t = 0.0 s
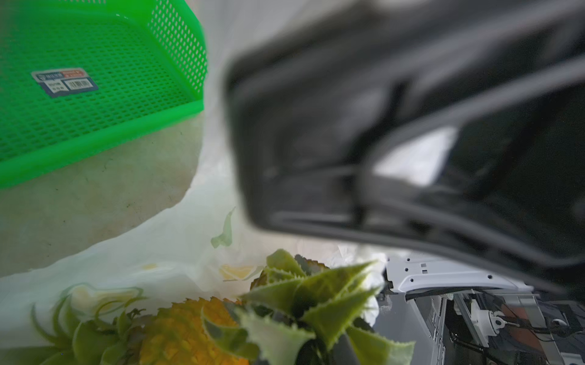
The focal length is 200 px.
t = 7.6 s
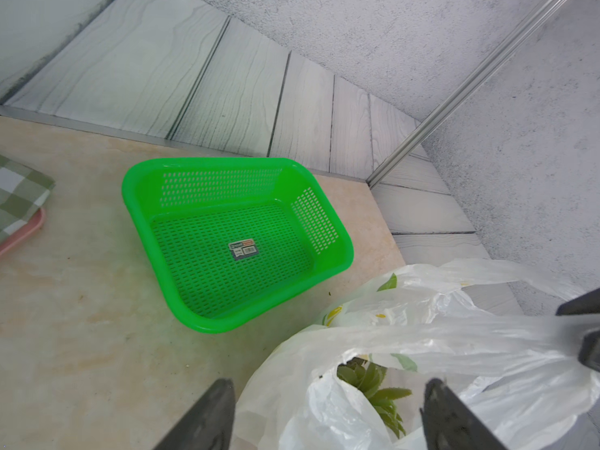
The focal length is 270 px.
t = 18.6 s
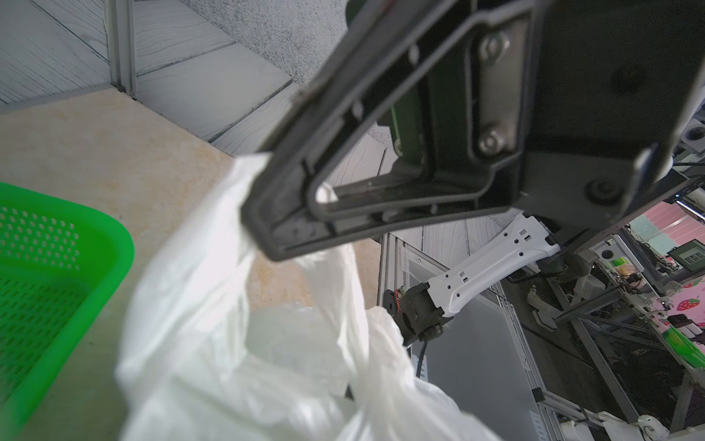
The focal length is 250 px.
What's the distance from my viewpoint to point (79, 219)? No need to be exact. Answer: Roughly 261mm from the viewpoint.
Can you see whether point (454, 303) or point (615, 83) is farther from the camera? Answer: That's point (454, 303).
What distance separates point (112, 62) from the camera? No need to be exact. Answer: It's 508mm away.
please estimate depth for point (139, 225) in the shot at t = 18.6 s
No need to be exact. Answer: Somewhere near 380mm.
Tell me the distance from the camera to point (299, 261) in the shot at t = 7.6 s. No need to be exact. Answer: The camera is 590mm from point (299, 261) in the shot at t = 7.6 s.
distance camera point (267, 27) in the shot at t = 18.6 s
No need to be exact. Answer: Its depth is about 506mm.
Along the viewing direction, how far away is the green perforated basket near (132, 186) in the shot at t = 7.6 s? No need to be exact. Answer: Close to 383mm.
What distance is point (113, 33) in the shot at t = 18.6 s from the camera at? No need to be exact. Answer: It's roughly 483mm from the lens.
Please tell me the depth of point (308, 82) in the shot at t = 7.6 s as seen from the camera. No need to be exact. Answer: That's 602mm.
